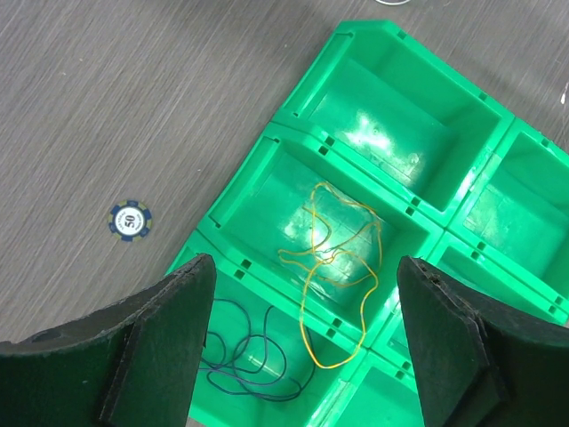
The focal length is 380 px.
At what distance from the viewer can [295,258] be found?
0.387m

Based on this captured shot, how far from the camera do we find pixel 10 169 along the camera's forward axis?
38.7cm

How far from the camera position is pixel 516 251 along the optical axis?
0.396 m

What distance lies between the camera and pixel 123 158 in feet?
1.279

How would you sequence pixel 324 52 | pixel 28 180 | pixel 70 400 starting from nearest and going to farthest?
pixel 70 400 → pixel 324 52 → pixel 28 180

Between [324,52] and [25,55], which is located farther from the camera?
[25,55]

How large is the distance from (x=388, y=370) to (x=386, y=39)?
28.4 cm

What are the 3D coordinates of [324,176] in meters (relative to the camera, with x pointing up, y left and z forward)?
(0.036, -0.040, 0.378)

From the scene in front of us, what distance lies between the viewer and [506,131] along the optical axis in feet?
1.048

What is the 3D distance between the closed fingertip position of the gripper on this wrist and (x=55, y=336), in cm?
9.1

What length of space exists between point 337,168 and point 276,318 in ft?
0.547

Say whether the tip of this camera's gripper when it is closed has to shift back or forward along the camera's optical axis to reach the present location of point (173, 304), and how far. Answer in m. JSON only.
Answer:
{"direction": "back", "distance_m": 0.044}

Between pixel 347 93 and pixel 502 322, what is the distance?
0.351 meters

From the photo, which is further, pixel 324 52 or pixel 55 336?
pixel 324 52

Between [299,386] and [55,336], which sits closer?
[55,336]

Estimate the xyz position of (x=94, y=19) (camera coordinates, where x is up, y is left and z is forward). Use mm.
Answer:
(190, 184, 391)

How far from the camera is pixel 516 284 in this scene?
0.317 metres

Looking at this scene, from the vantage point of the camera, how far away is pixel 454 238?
12.42 inches

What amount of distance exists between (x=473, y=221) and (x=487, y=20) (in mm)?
223

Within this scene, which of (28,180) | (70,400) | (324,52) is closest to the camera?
(70,400)

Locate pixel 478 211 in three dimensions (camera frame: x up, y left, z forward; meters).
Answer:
(0.002, -0.209, 0.395)

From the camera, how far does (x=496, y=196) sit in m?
0.396

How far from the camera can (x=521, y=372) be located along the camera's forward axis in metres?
0.060

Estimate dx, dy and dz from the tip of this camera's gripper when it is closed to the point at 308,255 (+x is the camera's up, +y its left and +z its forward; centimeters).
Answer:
(-2.4, -1.4, 23.9)

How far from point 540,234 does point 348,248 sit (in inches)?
8.49

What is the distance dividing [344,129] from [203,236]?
177mm

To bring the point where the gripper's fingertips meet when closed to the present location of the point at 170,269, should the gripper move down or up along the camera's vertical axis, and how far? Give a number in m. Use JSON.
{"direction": "down", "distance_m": 0.031}
